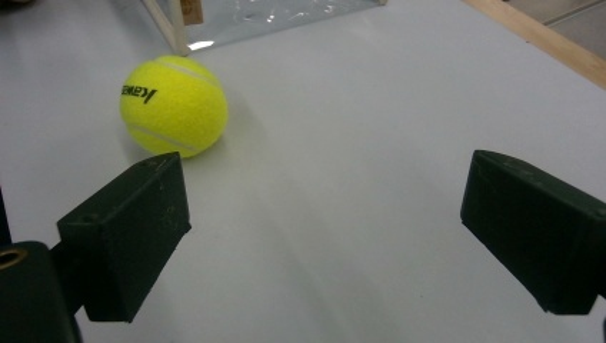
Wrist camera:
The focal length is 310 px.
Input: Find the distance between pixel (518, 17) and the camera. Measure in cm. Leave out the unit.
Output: 39.5
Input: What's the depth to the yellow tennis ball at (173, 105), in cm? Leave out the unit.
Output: 18.3
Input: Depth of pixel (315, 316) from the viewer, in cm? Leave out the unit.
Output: 17.5
